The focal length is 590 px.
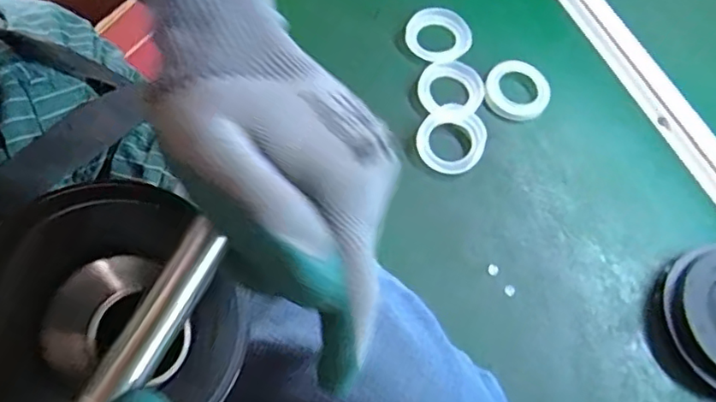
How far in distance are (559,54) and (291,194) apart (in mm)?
485

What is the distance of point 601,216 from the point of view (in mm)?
517

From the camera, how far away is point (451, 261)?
1.589 ft

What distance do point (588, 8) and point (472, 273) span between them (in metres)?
0.321

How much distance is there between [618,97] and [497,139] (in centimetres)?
13.8

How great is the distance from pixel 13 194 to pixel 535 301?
0.382m

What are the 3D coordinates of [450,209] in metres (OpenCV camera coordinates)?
(0.077, 0.008, 0.498)

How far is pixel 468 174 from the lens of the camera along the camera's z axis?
0.514 m

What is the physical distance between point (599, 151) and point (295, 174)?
0.437 meters

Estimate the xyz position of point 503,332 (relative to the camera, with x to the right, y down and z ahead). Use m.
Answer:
(0.114, 0.104, 0.471)

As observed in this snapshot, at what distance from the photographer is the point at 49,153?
344mm

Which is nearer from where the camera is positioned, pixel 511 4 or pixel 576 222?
pixel 576 222

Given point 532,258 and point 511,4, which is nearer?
point 532,258

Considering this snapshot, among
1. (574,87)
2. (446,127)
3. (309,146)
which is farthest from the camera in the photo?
(574,87)

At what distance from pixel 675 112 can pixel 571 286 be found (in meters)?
0.220

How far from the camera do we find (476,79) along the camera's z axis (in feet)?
1.780

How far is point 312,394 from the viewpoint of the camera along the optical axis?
0.314 m

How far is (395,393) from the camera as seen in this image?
0.301 meters

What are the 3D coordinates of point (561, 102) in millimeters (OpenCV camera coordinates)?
(191, -93, 565)

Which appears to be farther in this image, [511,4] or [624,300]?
[511,4]

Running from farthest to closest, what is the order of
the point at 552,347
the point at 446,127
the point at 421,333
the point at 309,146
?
the point at 446,127, the point at 552,347, the point at 421,333, the point at 309,146

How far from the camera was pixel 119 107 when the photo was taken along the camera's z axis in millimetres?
395

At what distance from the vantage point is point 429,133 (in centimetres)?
52.2
